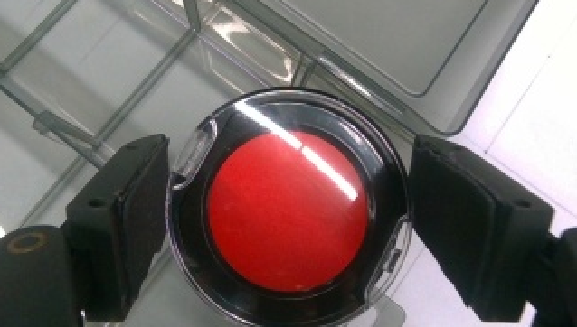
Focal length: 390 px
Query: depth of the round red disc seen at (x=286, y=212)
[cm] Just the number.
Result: 9.3
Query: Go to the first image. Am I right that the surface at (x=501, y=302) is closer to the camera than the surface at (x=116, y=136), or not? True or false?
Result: True
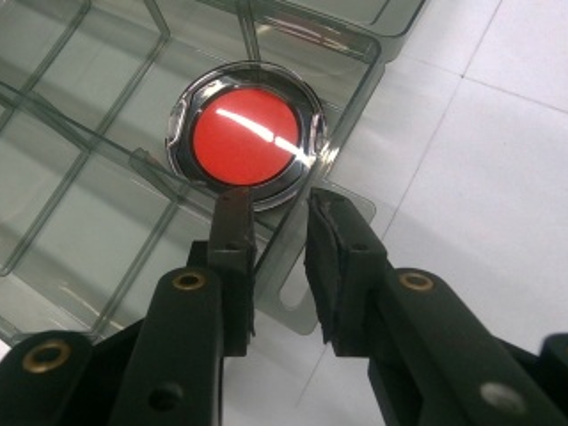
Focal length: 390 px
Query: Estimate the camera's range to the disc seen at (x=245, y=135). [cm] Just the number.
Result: 14.2
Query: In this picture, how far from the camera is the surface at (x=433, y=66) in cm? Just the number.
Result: 15.9
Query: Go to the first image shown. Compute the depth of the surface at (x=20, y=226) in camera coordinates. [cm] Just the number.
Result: 13.7
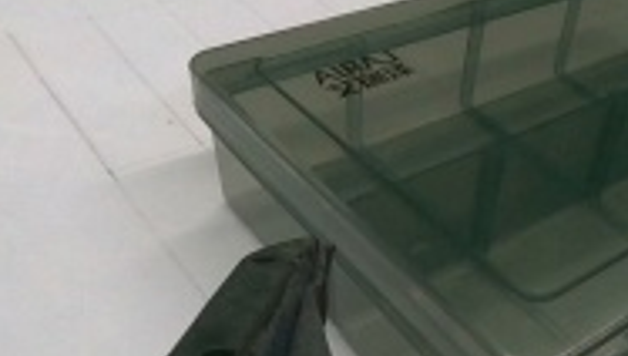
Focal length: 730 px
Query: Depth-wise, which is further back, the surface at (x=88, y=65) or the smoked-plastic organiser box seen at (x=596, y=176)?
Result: surface at (x=88, y=65)
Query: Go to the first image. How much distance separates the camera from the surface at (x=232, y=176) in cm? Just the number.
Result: 9.3
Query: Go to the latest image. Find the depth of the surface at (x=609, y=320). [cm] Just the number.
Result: 12.2
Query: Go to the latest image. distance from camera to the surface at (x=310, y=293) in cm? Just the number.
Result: 9.4
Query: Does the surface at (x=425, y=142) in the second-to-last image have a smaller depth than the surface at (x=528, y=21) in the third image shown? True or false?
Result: True
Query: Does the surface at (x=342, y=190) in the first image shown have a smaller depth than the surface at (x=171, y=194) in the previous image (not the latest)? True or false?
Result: True
